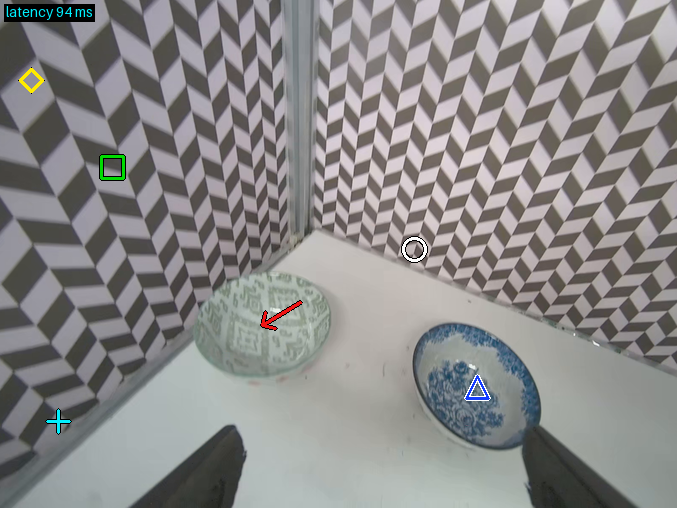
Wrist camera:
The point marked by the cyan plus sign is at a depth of 0.285 meters.
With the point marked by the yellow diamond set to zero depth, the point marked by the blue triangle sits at 0.110 meters.
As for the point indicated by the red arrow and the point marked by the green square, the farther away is the point indicated by the red arrow.
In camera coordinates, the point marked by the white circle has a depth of 0.498 meters.
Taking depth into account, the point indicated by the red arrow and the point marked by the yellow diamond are 0.262 meters apart.
